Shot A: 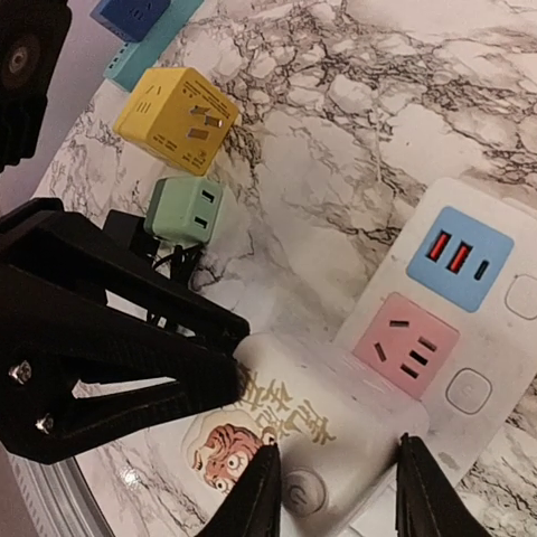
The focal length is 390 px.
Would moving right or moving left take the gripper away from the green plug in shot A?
right
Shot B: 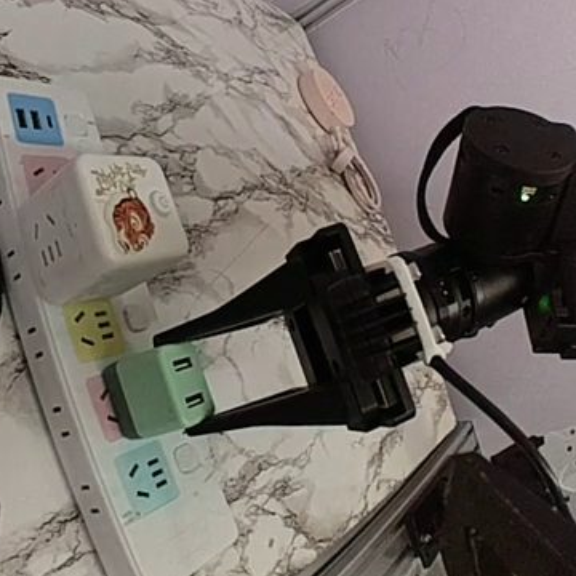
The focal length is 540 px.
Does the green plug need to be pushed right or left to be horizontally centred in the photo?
right
